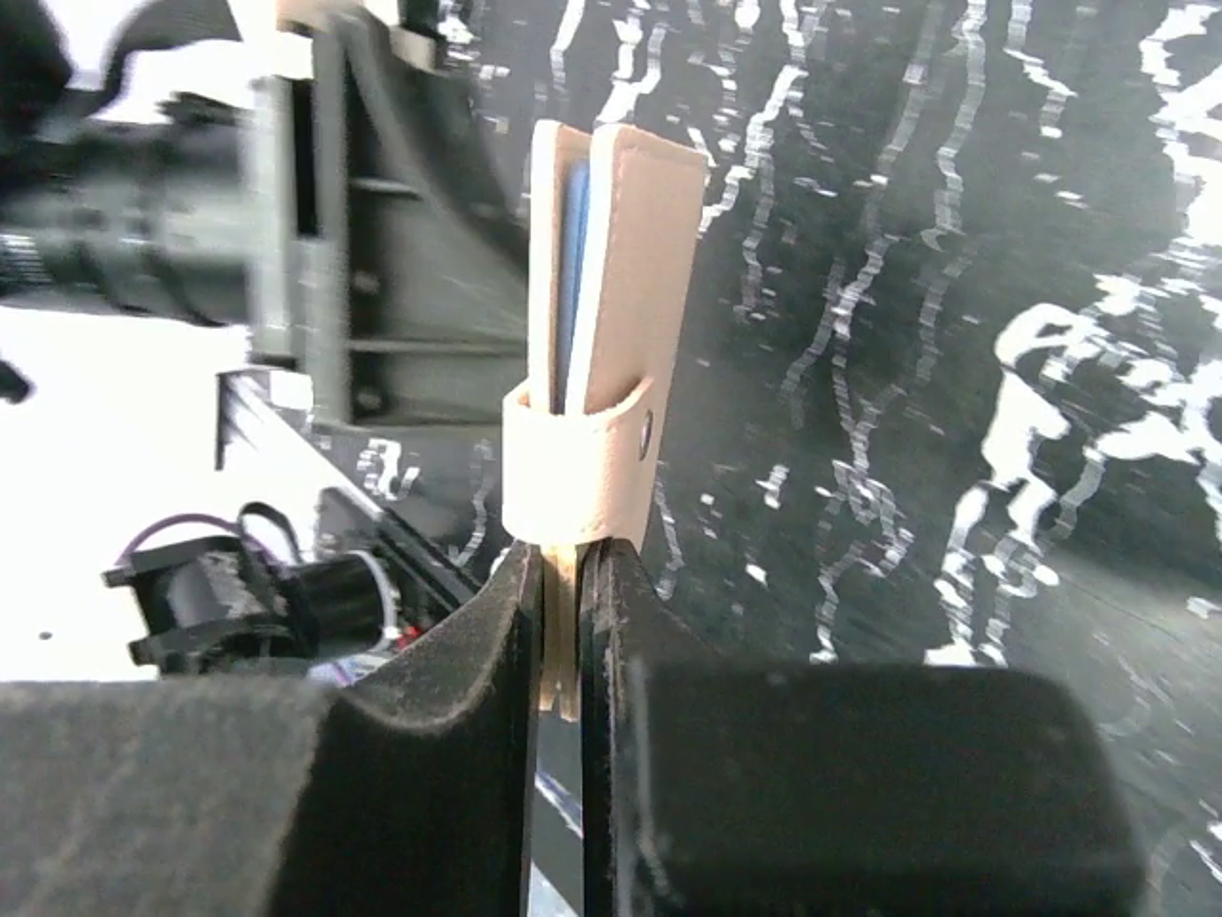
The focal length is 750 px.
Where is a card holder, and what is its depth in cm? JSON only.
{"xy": [621, 287], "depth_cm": 12.4}
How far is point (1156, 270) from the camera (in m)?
0.184
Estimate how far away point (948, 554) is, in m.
0.229
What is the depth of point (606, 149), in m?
0.111
